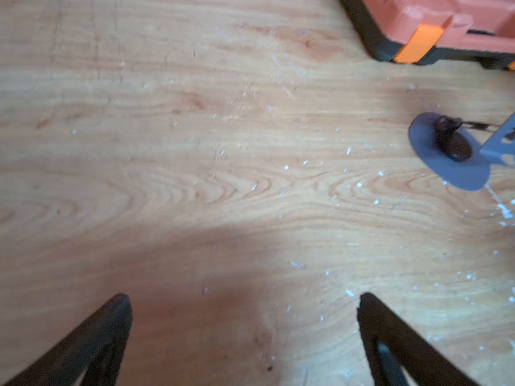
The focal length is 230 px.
Seen from the wrist camera, the grey sheet-metal phone stand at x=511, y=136 is offset from the fingertips by 20.6 cm to the right.
Measured along the approach axis, the fingertips are short of the grey sheet-metal phone stand by 10.7 cm.
